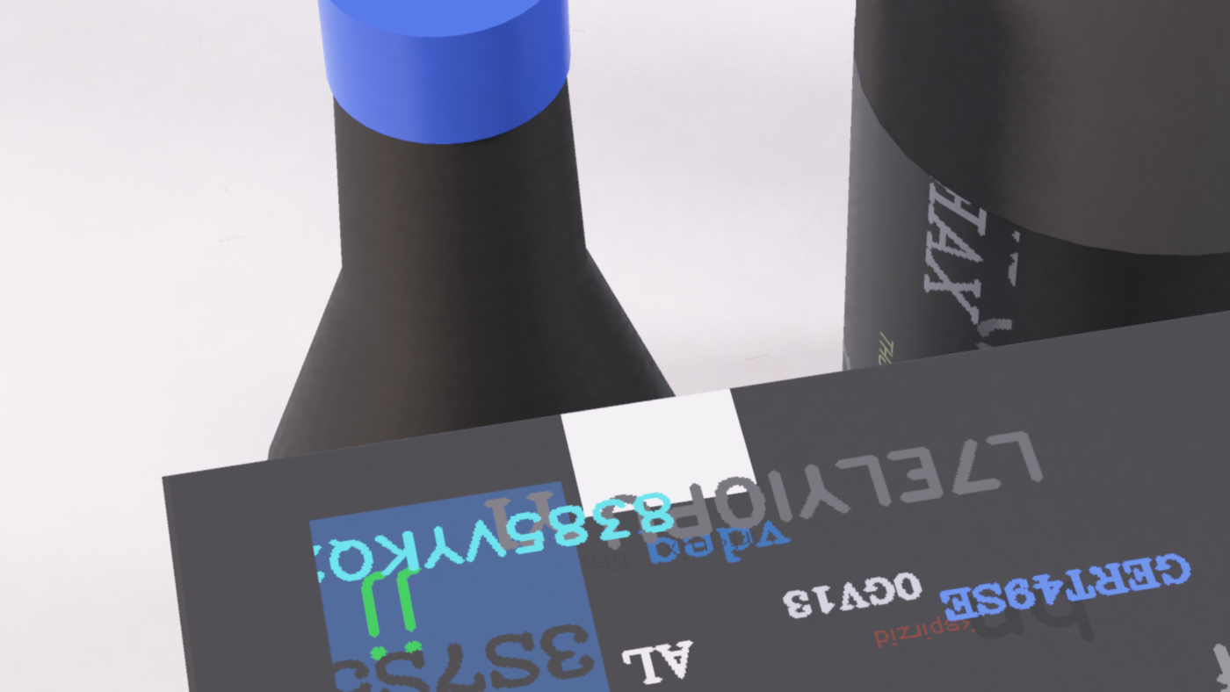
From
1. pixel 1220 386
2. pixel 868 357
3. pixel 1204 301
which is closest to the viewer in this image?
pixel 1220 386

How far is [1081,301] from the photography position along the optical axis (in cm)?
48.4

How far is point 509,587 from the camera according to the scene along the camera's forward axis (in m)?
0.359

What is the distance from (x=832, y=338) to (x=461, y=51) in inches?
11.37

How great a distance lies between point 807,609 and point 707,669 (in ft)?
0.043

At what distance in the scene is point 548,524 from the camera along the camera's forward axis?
365 millimetres

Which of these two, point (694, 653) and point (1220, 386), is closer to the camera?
point (694, 653)

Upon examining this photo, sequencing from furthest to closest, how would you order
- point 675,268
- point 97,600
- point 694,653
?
point 675,268, point 97,600, point 694,653

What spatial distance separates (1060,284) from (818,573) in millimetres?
134

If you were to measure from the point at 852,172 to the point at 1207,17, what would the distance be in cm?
8.8

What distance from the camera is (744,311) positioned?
68.3cm

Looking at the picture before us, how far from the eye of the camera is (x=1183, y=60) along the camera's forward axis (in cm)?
44.8

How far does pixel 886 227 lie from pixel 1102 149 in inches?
2.01

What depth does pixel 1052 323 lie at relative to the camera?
1.605ft

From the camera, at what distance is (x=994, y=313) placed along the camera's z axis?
49.4 cm

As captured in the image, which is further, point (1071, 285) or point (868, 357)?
point (868, 357)

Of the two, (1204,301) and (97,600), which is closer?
(1204,301)

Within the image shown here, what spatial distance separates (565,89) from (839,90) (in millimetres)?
314

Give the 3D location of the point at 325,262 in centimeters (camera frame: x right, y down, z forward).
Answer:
(-5.9, -1.7, 69.5)

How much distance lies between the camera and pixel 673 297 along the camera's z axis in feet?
2.252

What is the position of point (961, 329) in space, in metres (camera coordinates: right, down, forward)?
(0.051, -0.002, 0.501)

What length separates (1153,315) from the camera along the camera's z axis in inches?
19.02

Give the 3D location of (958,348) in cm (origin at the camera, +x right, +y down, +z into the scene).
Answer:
(5.1, 0.0, 50.4)
